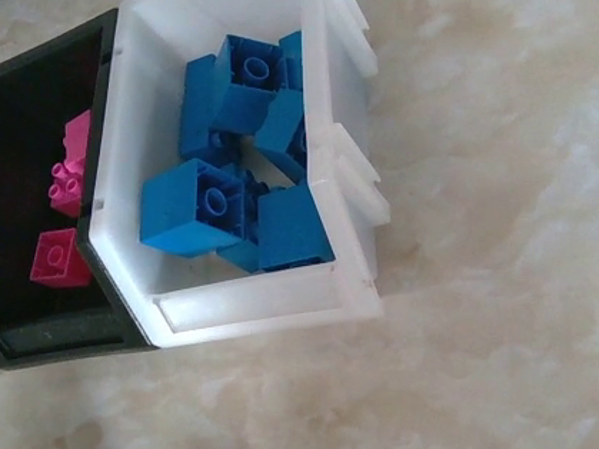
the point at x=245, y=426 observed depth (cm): 27
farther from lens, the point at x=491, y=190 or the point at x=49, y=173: point at x=49, y=173
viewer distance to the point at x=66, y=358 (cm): 31
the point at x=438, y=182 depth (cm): 27
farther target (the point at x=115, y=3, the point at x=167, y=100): point at x=115, y=3
